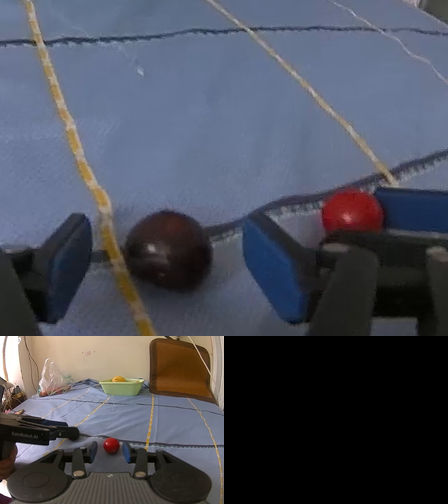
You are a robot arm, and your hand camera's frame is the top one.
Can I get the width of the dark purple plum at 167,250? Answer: 2.9cm
